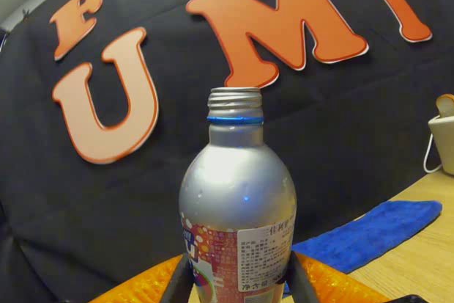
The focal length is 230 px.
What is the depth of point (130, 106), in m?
0.414
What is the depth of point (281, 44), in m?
0.418
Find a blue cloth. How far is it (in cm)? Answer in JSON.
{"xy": [356, 242], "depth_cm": 38.7}
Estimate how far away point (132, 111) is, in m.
0.415
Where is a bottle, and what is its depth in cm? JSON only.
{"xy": [239, 191], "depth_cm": 9.2}
